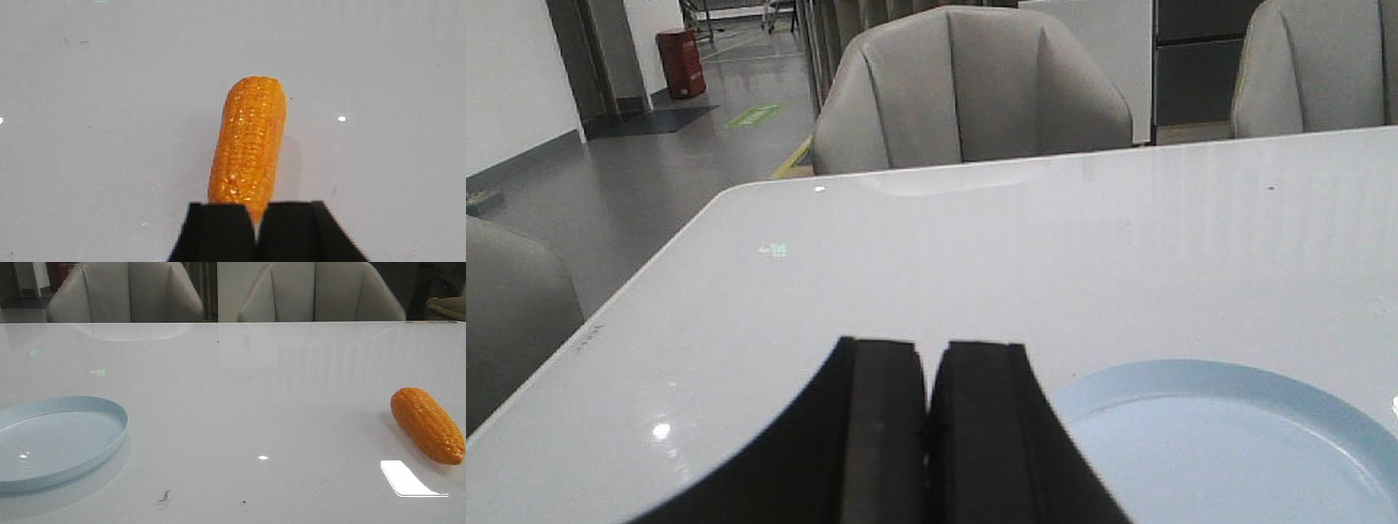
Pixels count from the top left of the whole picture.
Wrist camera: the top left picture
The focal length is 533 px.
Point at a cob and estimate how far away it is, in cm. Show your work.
Position in the image: (249, 137)
Edge pixels: (218, 143), (279, 154)
Apparent span = √((279 − 218)² + (154 − 143)²) = 62 px
Physical span ≈ 4.0 cm
Distance = focal length × physical span / apparent span = 533 × 4.0 / 62 = 34.4 cm
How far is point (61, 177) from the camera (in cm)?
37.3
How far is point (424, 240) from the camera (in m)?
0.307
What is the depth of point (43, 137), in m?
0.414
